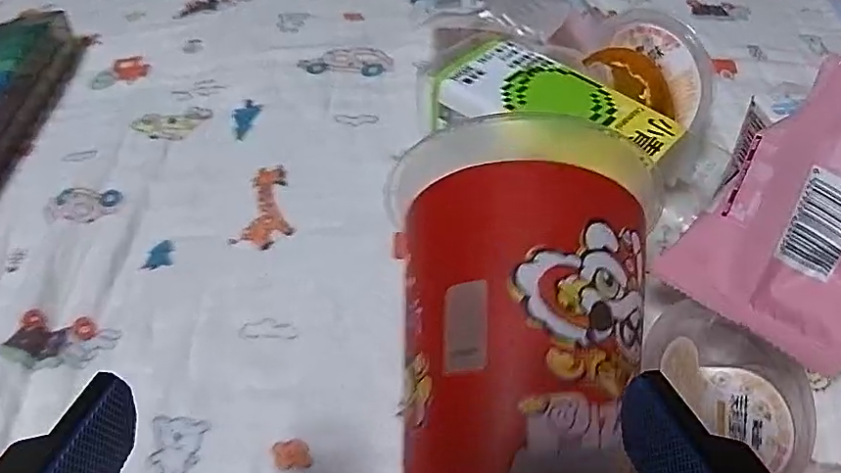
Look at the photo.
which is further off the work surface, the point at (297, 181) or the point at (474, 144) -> the point at (474, 144)
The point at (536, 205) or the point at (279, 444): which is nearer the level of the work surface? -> the point at (279, 444)
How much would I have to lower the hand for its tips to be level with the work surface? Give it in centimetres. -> 7.2 centimetres
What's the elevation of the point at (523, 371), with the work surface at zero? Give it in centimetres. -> 6.6 centimetres
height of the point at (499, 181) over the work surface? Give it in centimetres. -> 7.9 centimetres
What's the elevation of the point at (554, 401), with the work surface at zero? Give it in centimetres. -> 6.4 centimetres
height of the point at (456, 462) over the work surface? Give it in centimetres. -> 5.6 centimetres
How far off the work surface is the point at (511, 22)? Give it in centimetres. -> 5.7 centimetres
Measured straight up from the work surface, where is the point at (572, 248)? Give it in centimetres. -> 7.4 centimetres
